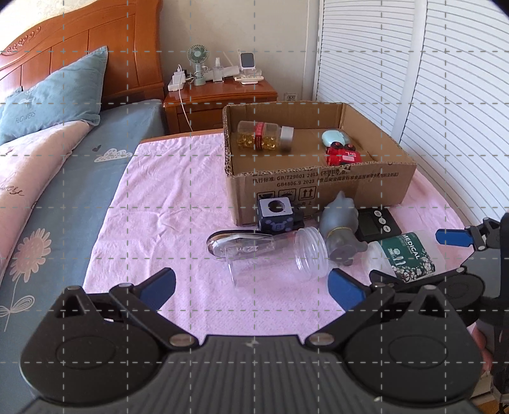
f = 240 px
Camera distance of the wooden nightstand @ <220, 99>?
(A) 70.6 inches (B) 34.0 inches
(B) 34.0 inches
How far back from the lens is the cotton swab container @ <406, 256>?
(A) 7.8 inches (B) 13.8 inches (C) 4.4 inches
(A) 7.8 inches
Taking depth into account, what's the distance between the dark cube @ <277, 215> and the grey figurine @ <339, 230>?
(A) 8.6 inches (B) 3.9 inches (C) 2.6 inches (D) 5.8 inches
(C) 2.6 inches
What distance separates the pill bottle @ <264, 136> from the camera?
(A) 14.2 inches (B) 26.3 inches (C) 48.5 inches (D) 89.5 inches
(A) 14.2 inches
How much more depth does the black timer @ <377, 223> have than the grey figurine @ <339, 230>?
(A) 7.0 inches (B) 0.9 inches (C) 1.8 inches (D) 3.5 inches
(C) 1.8 inches
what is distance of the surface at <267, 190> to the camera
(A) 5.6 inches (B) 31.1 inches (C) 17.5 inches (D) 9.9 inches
(D) 9.9 inches
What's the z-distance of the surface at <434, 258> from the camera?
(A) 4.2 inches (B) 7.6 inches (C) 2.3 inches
(B) 7.6 inches
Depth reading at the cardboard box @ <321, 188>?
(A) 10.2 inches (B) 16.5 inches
(A) 10.2 inches
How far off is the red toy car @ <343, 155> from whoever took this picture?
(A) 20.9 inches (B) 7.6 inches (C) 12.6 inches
(C) 12.6 inches
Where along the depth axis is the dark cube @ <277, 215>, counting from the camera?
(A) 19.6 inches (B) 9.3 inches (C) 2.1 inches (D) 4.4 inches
(B) 9.3 inches
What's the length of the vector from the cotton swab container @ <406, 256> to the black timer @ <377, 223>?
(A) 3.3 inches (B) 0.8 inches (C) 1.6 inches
(A) 3.3 inches
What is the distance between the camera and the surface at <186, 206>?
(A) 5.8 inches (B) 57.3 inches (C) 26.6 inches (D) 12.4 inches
(D) 12.4 inches
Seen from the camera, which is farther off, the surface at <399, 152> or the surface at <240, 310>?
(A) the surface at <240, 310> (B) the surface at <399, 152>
(B) the surface at <399, 152>
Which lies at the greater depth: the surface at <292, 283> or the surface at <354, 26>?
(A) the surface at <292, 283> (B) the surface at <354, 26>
(B) the surface at <354, 26>
